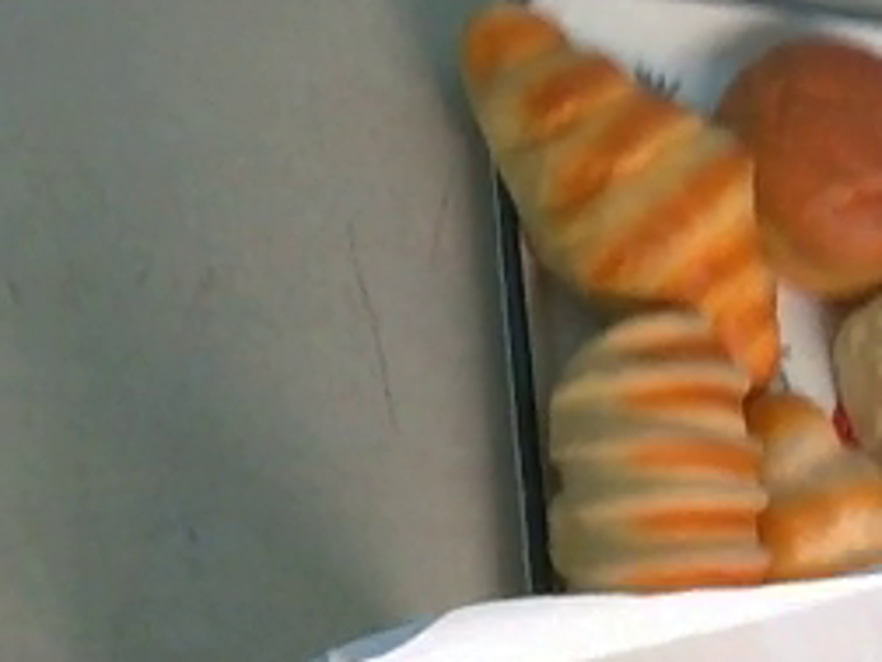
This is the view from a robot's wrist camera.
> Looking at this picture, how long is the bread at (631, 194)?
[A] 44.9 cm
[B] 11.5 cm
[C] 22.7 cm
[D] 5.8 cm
[B] 11.5 cm
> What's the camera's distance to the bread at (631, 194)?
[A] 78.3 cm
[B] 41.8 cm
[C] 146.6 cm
[B] 41.8 cm
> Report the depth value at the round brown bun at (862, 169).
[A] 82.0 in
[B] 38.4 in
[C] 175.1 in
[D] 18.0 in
[D] 18.0 in
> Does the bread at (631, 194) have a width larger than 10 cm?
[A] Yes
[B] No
[B] No
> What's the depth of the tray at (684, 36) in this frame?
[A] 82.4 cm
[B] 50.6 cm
[B] 50.6 cm
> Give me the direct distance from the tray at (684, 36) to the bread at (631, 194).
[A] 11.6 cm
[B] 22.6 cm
[A] 11.6 cm
